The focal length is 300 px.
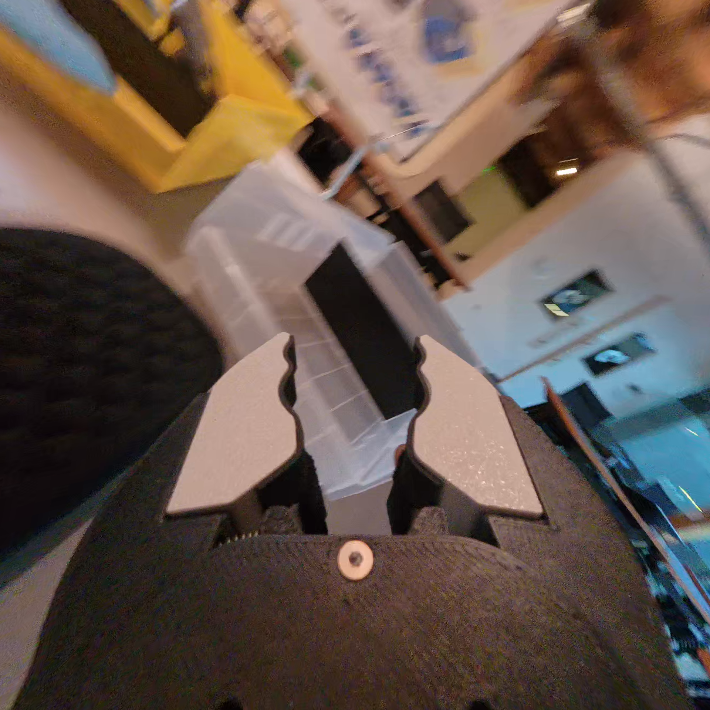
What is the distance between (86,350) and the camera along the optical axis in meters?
0.135

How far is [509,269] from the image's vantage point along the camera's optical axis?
4290 mm

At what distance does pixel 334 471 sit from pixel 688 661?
5.265m

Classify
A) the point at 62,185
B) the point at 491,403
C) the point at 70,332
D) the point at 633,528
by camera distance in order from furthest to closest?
1. the point at 633,528
2. the point at 62,185
3. the point at 70,332
4. the point at 491,403

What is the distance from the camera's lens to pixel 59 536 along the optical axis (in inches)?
4.44

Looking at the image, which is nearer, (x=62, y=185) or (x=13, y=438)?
(x=13, y=438)

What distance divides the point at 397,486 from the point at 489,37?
1.950 feet

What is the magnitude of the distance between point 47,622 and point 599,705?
0.078 meters

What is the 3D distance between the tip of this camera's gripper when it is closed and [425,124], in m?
0.465

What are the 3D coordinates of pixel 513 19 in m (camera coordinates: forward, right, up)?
(0.406, 0.216, 0.457)

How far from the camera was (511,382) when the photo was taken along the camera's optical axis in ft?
15.934

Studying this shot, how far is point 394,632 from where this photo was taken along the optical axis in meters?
0.042

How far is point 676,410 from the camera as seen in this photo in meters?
4.148

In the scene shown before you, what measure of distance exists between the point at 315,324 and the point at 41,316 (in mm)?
225

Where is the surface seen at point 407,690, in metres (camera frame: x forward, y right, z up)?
(0.038, 0.007, -0.042)

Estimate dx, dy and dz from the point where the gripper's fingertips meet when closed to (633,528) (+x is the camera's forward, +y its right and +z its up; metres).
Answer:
(1.881, 1.896, -1.192)

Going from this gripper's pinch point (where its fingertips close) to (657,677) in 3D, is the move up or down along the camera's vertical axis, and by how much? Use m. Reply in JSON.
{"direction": "down", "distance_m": 0.053}

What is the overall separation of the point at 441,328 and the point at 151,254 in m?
0.330

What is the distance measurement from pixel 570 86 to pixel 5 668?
6975 mm

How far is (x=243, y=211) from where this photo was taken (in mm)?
213

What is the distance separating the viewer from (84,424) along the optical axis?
0.120 meters

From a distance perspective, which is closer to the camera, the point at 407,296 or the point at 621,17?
the point at 407,296

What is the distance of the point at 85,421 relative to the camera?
0.396ft

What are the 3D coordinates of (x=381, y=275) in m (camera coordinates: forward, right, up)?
(0.421, 0.037, 0.112)

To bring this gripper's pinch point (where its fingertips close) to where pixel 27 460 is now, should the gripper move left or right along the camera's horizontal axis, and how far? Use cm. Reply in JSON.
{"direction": "left", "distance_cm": 11.3}

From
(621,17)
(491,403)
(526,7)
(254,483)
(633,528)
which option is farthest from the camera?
(621,17)

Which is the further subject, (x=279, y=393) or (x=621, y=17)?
(x=621, y=17)
